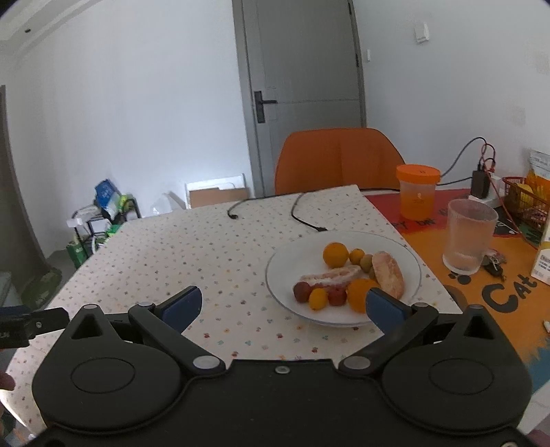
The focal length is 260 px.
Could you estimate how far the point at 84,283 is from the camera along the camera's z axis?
40.9cm

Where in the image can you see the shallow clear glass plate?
(275,275)

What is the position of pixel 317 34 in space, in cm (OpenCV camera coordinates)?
(25.5, -141.7, 148.8)

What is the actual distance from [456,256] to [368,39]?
171.8cm

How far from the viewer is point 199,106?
167.1 cm

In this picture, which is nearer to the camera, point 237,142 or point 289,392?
point 289,392

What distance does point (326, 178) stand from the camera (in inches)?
35.44

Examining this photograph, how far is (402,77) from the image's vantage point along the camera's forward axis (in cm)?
112.8

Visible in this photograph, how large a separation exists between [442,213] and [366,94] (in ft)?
4.921

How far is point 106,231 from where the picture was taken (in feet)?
5.521

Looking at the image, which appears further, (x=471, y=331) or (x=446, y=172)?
(x=446, y=172)

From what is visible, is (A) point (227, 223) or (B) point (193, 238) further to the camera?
(A) point (227, 223)

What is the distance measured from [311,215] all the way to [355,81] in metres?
1.596

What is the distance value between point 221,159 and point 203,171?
17.1 centimetres

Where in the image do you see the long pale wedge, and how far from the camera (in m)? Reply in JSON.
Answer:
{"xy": [332, 275], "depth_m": 0.341}

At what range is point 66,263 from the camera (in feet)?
6.155

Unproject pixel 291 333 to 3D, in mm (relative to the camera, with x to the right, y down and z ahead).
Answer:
(11, 127, 291)

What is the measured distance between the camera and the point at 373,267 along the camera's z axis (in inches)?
12.72

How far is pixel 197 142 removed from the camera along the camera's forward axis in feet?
5.858
